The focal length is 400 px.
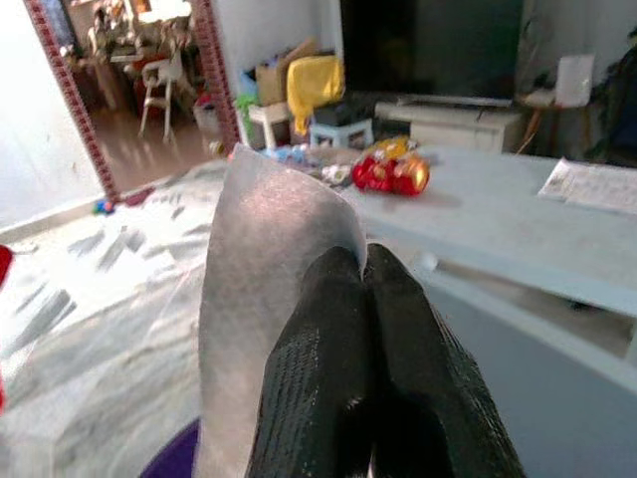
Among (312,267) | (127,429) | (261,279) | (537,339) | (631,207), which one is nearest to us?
(312,267)

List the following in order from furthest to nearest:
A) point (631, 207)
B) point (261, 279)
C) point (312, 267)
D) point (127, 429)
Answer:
point (127, 429), point (631, 207), point (261, 279), point (312, 267)

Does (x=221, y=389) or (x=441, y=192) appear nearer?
(x=221, y=389)

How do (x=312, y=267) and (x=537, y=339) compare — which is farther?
(x=537, y=339)

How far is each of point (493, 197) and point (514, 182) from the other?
93 millimetres

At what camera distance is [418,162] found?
0.93 meters

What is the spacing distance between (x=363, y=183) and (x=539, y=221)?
0.40 meters

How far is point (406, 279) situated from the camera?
0.244 ft

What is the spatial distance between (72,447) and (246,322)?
121.9 cm

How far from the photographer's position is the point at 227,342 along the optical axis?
113mm

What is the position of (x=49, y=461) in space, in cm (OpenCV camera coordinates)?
(-66.8, 56.6, 100.8)

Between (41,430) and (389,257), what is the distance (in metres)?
1.36

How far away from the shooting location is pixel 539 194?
907mm

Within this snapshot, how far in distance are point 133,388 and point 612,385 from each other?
1.19m

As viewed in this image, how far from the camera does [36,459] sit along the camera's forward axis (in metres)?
1.02

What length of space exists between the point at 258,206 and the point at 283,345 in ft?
0.17

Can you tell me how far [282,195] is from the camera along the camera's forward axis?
105 millimetres

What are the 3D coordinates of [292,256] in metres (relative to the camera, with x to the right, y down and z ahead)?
(-0.006, 0.006, 0.099)

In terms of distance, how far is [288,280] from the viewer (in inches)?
3.96

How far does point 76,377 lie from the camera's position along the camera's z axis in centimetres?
122.8

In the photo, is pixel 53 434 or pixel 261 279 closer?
pixel 261 279

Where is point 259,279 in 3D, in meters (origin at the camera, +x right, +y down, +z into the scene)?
(-0.015, 0.012, 0.106)

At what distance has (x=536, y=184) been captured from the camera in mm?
952
